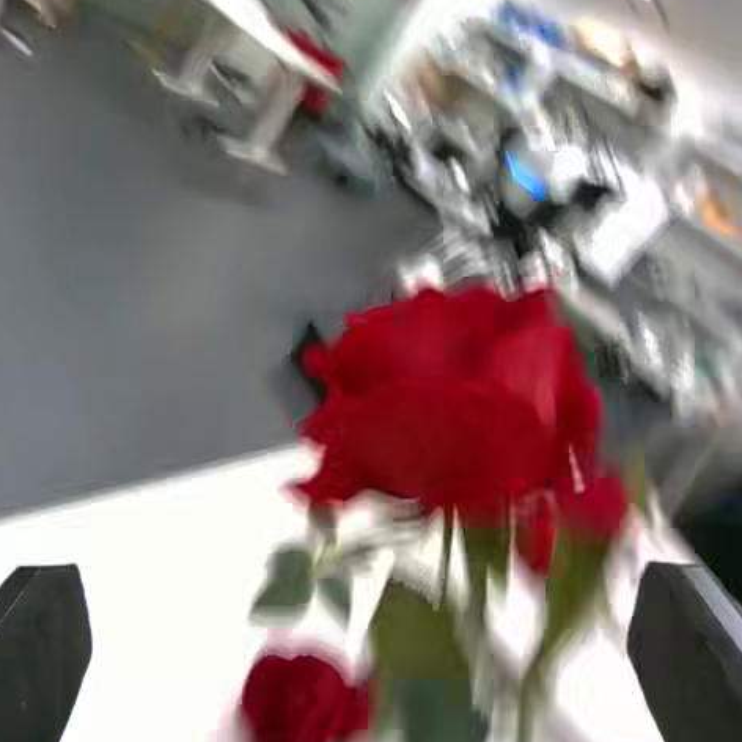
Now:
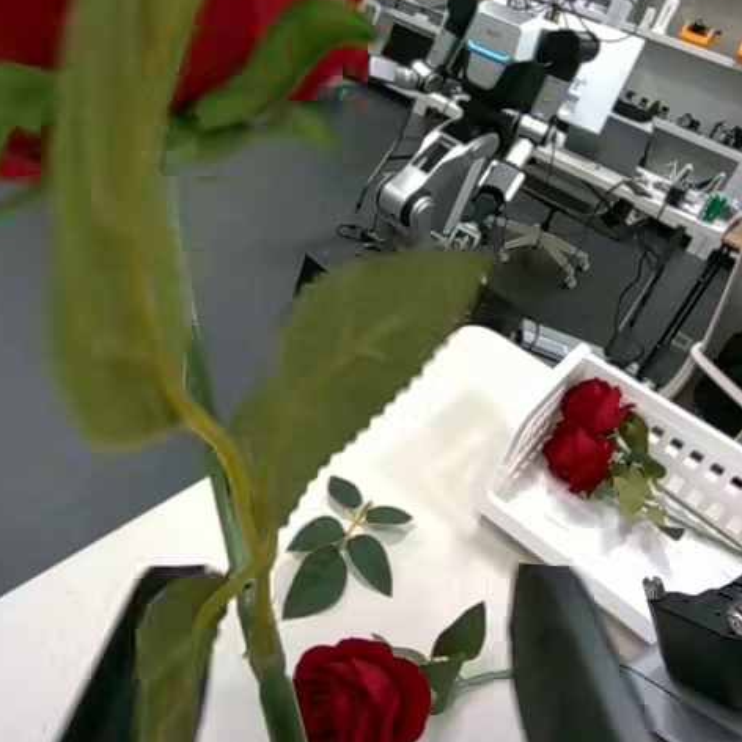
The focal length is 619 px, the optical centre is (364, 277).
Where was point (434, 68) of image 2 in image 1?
[474, 188]
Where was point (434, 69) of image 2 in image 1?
[474, 189]
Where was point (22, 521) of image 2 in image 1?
out of view
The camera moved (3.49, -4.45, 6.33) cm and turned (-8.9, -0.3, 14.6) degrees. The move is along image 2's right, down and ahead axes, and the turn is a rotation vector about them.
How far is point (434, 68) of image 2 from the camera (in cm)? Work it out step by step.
Match in image 1: (474, 188)
Lens distortion: small
Corrected for the turn = (474, 188) rotated by (8.9, 0.3, -14.6) degrees = (442, 61)
Shift in x = 442 − 434 = 8 px, too small to triangulate
Depth by eye ≈ 222.2 cm
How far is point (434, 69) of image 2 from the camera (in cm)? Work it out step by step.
Match in image 1: (474, 189)
Lens distortion: small
Corrected for the turn = (474, 189) rotated by (8.9, 0.3, -14.6) degrees = (442, 62)
Shift in x = 442 − 434 = 8 px, too small to triangulate
Depth by eye ≈ 221.6 cm
